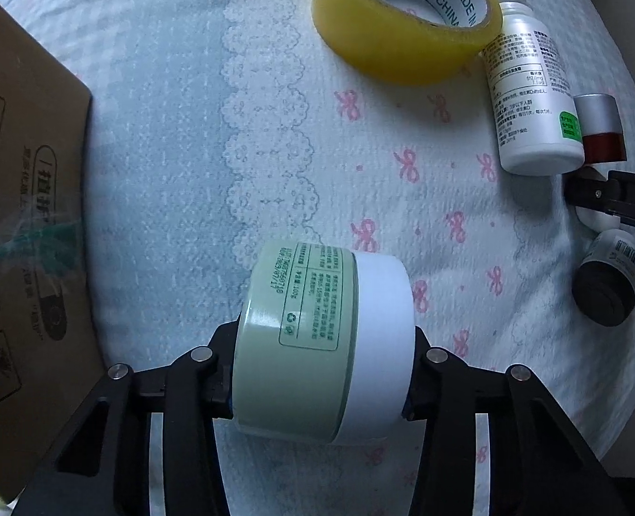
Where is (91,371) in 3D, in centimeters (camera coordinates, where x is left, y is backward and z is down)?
(10.6, -9.9, 5.8)

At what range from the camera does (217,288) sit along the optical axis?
114 millimetres

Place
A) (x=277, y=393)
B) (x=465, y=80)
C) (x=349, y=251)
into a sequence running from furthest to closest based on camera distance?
(x=465, y=80) > (x=349, y=251) > (x=277, y=393)

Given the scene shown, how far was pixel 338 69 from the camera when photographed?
111mm

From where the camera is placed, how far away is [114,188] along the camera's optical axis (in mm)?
105

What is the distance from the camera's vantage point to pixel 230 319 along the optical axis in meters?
0.115

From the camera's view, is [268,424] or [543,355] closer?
[268,424]

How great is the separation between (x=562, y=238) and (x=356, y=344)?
0.155 metres

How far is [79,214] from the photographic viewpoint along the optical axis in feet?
0.336

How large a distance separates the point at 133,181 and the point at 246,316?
8.5 cm

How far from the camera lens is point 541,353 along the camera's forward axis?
0.133 m

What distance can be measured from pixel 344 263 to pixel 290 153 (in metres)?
0.054

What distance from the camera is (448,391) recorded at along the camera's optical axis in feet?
0.219

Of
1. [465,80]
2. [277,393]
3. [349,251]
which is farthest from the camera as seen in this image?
[465,80]

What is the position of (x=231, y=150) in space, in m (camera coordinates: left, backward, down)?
(0.036, -0.110, -0.043)

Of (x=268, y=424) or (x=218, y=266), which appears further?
(x=218, y=266)

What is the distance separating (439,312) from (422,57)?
0.113 metres

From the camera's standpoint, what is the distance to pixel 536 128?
8.9 cm

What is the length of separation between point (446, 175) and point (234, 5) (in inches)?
5.40

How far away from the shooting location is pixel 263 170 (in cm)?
11.2

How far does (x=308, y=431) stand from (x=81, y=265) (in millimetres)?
119

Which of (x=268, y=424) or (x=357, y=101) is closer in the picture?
(x=268, y=424)

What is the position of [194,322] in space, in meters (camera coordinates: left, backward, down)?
(0.052, -0.114, 0.028)
